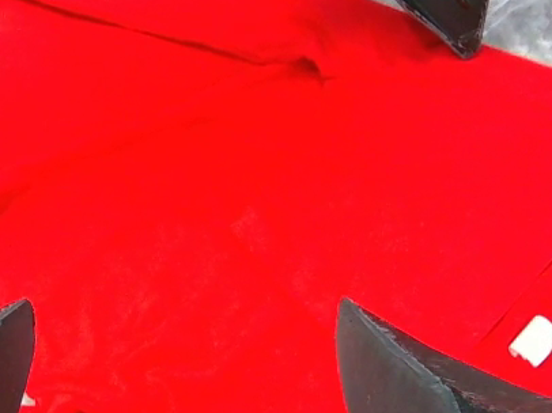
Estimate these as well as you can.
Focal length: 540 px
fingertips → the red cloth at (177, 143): 27.2 centimeters.
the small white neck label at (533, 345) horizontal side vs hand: Right.
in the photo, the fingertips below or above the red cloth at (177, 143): Below.
